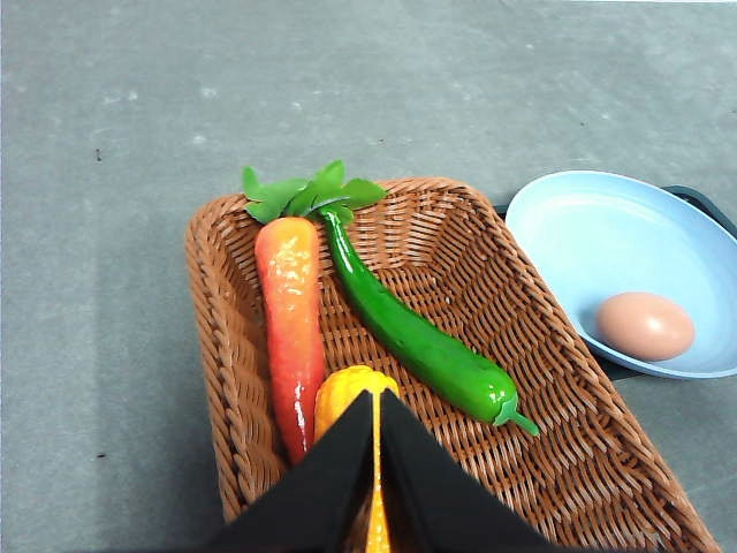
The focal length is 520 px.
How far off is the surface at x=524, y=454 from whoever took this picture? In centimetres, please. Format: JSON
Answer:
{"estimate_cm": 29.8}
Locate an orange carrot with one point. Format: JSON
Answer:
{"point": [289, 311]}
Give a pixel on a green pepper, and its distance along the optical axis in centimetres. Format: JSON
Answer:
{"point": [419, 341], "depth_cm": 30.6}
